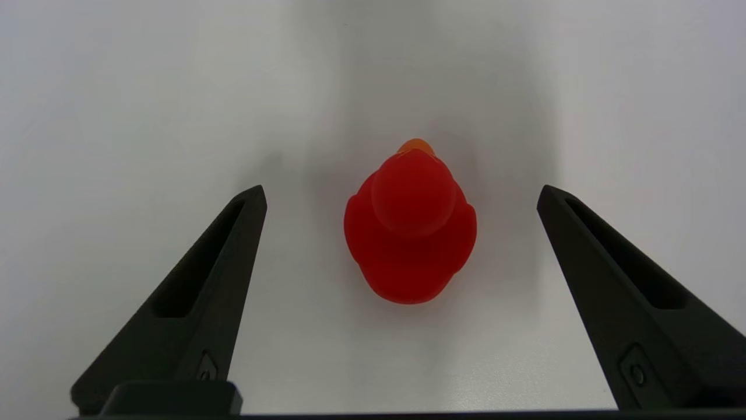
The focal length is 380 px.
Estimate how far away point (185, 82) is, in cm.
16.9
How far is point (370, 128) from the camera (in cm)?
16.2
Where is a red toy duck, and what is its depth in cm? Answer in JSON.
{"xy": [410, 216], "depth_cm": 11.3}
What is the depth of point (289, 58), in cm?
16.9
